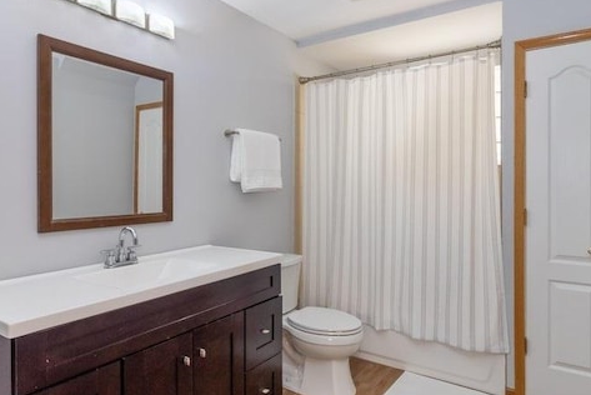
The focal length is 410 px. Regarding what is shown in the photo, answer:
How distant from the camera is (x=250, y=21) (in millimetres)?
2619

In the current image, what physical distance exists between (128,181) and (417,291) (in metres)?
1.83

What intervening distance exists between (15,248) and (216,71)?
4.55 feet

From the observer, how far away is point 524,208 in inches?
88.4

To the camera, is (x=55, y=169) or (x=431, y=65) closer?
(x=55, y=169)

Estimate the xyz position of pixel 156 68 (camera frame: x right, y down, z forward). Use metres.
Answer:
(-0.69, -0.65, 2.02)

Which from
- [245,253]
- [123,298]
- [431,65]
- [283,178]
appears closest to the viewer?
[123,298]

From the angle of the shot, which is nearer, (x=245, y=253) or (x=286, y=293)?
(x=245, y=253)

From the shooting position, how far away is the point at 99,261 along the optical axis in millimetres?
1800

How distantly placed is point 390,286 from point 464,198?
0.75 meters

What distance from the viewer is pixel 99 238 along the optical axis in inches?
71.0

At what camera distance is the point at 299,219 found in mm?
3088

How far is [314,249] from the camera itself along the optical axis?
9.88 ft

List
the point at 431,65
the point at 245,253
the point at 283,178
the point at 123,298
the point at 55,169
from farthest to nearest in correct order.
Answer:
the point at 283,178 → the point at 431,65 → the point at 245,253 → the point at 55,169 → the point at 123,298

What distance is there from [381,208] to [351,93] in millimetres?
831

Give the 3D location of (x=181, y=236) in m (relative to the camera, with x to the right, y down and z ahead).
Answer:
(-0.61, 0.21, 2.17)

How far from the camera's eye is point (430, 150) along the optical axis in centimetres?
252

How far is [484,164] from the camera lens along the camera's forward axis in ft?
7.67

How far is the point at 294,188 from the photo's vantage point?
3070 mm

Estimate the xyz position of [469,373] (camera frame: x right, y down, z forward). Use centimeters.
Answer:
(105, 106, 247)

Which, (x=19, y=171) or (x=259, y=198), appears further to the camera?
(x=259, y=198)

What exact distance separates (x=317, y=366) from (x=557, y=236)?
150 cm

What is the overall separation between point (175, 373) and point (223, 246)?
97cm
